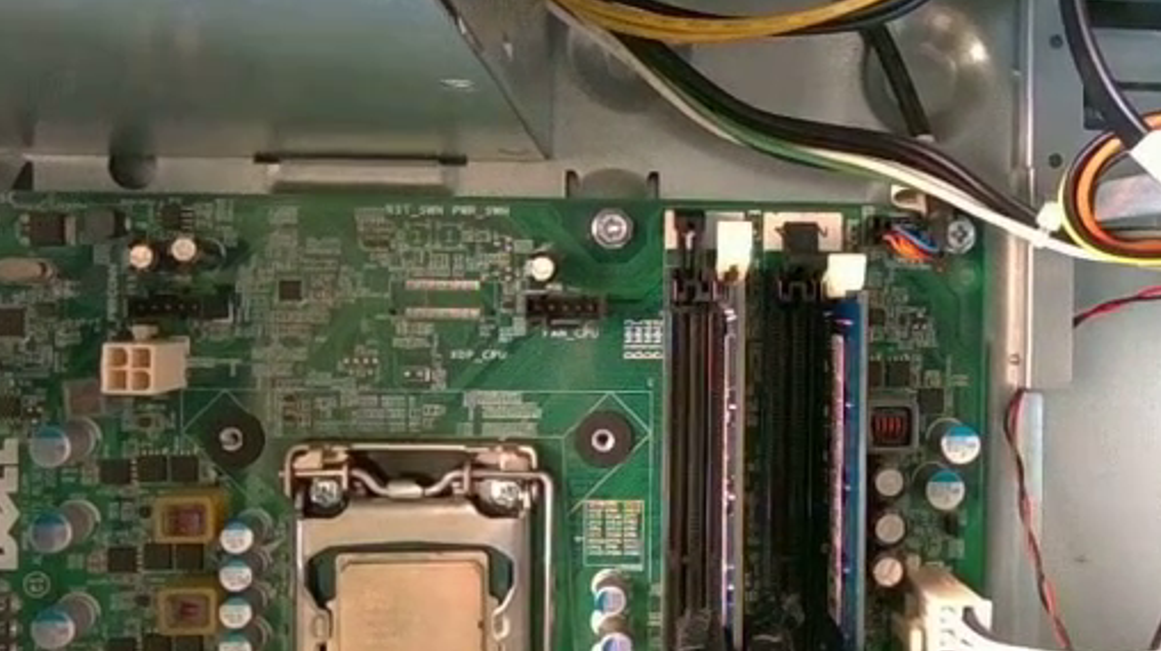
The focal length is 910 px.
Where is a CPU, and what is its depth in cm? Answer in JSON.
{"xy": [412, 629], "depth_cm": 18.1}
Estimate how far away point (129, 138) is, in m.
0.167
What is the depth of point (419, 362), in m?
0.186
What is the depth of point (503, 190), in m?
0.192
